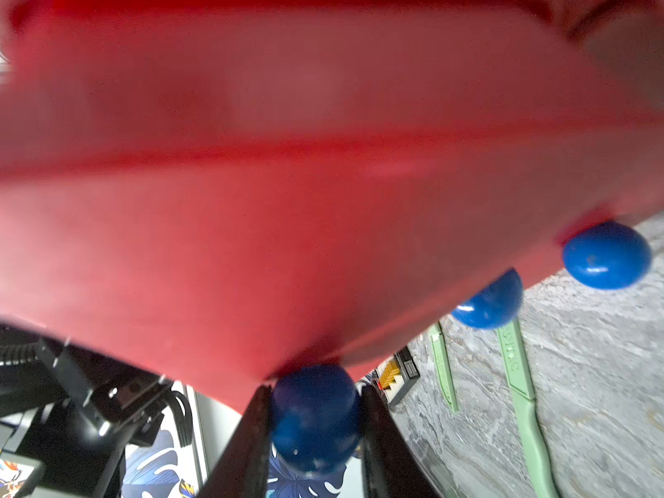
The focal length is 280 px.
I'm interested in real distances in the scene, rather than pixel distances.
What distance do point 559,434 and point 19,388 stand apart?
40.1 cm

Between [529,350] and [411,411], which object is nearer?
[529,350]

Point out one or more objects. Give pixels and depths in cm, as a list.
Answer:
- top knob [313, 416]: 7.6 cm

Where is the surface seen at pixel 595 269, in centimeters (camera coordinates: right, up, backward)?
(12.3, -0.9, -13.7)

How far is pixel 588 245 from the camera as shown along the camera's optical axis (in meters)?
0.139

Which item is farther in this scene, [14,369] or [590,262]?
[14,369]

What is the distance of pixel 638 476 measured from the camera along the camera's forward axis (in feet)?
0.595

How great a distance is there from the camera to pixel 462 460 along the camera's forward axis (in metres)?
0.352

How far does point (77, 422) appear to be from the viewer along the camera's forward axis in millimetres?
215

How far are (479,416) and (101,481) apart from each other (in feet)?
1.144

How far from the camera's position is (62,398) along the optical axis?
202 mm

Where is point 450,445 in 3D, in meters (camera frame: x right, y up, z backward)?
(0.153, -0.237, -0.374)

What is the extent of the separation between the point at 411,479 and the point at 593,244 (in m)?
0.139

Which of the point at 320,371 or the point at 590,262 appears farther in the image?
the point at 590,262

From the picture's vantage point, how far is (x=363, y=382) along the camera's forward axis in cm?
67.0

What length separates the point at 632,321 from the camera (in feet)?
0.556

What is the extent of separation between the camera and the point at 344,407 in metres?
0.079

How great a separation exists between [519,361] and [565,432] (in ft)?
0.162
